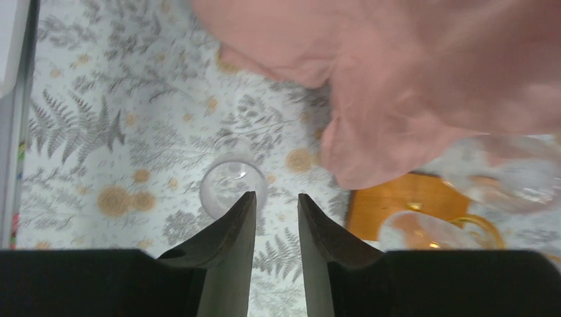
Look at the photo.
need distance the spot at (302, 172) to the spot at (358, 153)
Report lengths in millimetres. around 103 mm
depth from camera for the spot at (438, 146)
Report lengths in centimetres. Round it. around 44 cm
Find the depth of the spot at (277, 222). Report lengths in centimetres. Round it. around 46 cm
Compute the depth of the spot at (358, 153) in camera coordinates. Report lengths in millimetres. around 381 mm
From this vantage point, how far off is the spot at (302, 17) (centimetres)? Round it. around 30 cm
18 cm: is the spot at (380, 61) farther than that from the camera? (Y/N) Y
